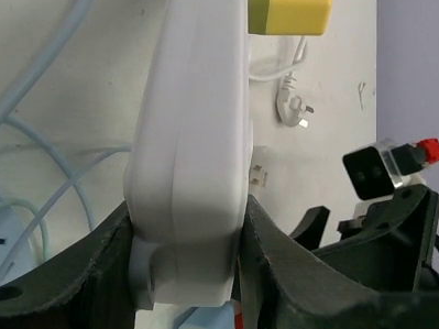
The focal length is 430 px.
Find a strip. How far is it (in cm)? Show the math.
Location: (198, 59)
Opposite edges: (147, 81), (248, 89)
Span in pixels = √((248 - 147)² + (89 - 81)²) = 101 px
True span ≈ 2.9 cm
Depth = focal length · true span / span in pixels = 430 · 2.9 / 101 = 12.3 cm
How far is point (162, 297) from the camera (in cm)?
12.5
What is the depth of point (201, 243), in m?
0.112
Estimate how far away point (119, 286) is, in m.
0.098
